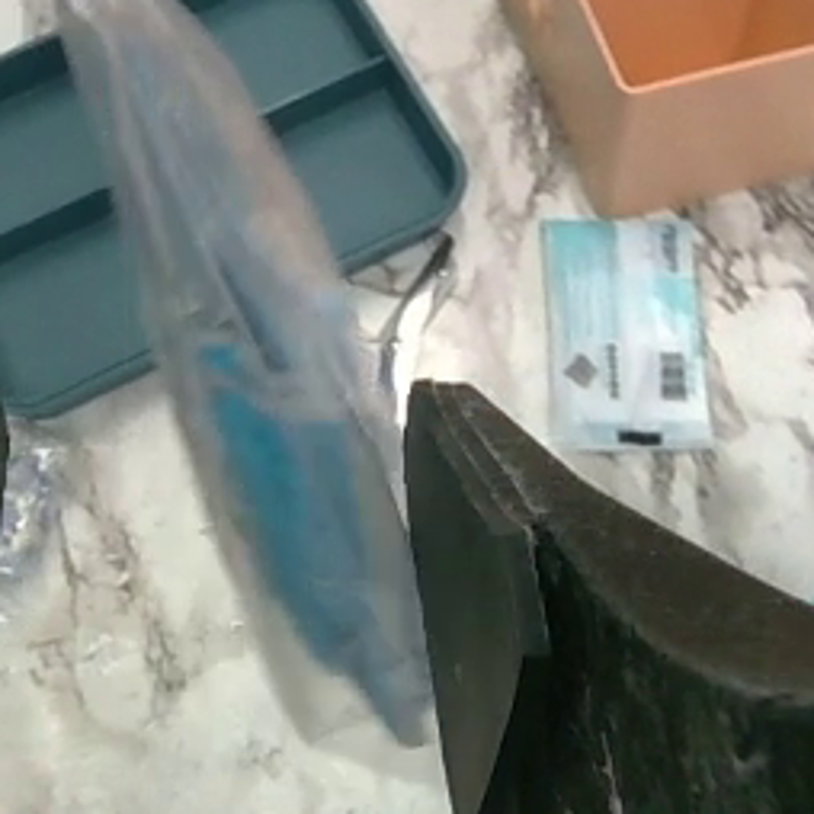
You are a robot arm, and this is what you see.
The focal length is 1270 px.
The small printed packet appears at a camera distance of 49.4 centimetres.
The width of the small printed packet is 5.8 centimetres.
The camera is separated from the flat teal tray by 54.2 centimetres.
